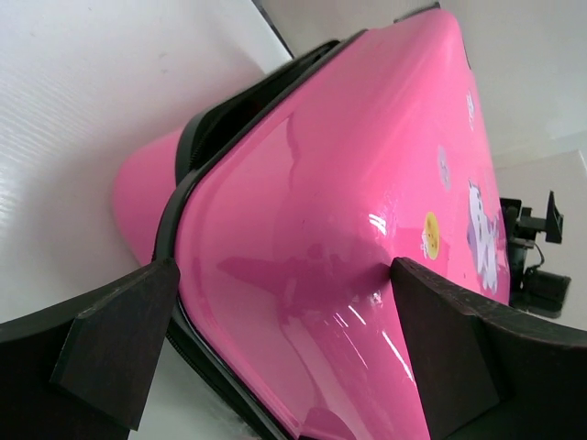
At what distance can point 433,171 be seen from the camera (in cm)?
21.7

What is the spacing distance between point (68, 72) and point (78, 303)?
235 millimetres

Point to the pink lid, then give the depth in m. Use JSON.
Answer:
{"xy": [320, 210], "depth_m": 0.144}

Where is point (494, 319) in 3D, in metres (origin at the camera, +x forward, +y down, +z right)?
(0.080, 0.021, 0.045)

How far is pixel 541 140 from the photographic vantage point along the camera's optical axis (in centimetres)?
82.4

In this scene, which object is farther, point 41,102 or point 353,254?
point 41,102

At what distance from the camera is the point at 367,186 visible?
151mm

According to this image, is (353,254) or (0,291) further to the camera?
(0,291)

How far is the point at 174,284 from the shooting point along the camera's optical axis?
148 millimetres

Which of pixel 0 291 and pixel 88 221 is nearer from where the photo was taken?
pixel 0 291

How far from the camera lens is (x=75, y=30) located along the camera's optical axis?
26.7 centimetres

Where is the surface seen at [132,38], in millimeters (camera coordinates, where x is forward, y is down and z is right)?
(313, -164, -144)

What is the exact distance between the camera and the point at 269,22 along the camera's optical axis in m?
0.56

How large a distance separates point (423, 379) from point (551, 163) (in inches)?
37.19

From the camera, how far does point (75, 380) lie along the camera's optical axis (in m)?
0.08

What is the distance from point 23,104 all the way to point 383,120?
22.6 centimetres

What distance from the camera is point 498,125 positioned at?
78.0 centimetres

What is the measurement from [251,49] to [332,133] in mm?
378
